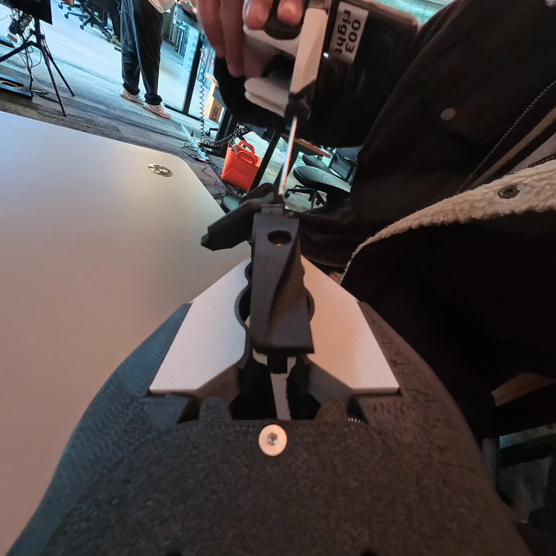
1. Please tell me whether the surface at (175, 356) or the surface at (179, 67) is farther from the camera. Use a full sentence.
Of the surface at (175, 356) and the surface at (179, 67), the camera is farther from the surface at (179, 67).
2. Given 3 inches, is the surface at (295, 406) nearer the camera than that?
nope
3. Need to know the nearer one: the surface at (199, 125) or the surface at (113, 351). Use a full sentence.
Of the surface at (199, 125) and the surface at (113, 351), the shallower in depth is the surface at (113, 351).
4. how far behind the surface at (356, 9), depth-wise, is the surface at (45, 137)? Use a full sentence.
The depth gap between the surface at (356, 9) and the farther surface at (45, 137) is 3.2 inches.
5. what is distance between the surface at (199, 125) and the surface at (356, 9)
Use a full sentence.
In the real scene, the surface at (199, 125) and the surface at (356, 9) are separated by 149.7 inches, point to point.
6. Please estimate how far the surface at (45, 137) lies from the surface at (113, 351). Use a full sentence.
The segment joining the surface at (45, 137) and the surface at (113, 351) has a length of 12.6 inches.
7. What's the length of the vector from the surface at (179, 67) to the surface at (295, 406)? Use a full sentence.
The distance from the surface at (179, 67) to the surface at (295, 406) is 223.9 inches.
